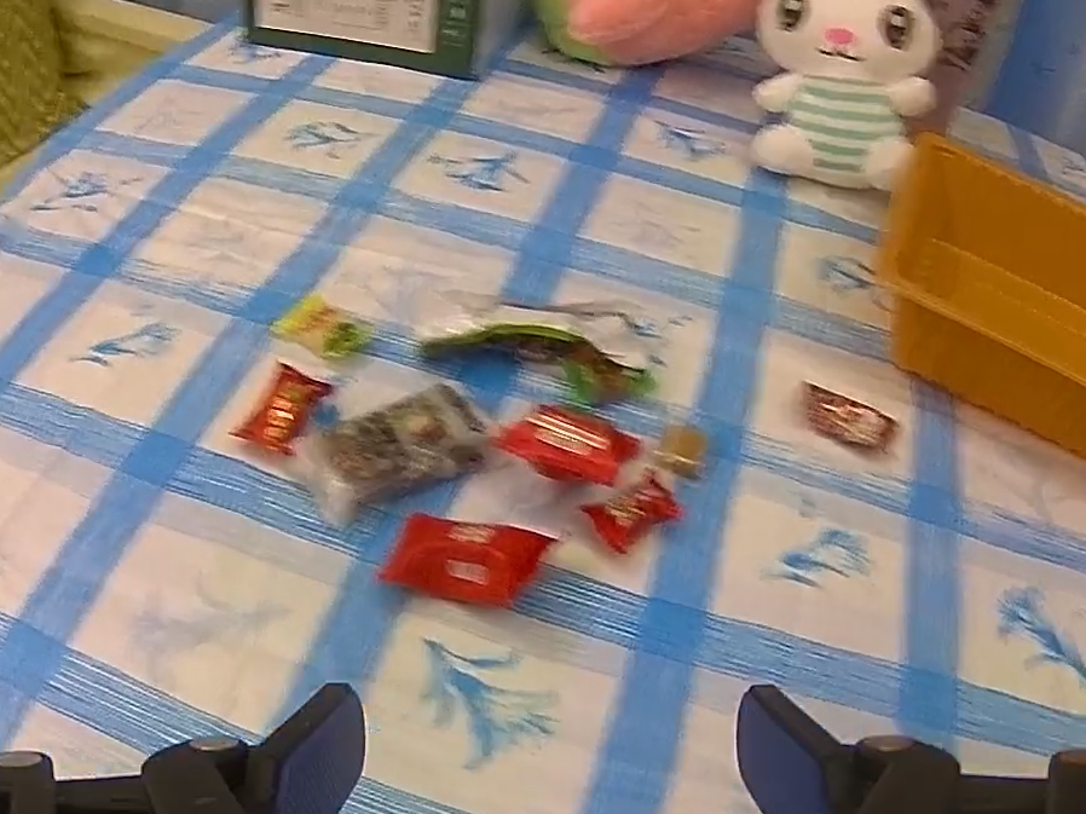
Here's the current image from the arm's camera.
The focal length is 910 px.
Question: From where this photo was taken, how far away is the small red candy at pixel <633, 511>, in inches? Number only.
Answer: 14.9

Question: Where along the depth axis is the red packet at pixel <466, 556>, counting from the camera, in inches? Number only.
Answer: 13.5

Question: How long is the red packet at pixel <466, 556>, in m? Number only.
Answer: 0.058

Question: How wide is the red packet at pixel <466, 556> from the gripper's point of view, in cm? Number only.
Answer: 3.2

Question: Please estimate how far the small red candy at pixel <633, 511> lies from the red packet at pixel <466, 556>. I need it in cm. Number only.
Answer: 7.7

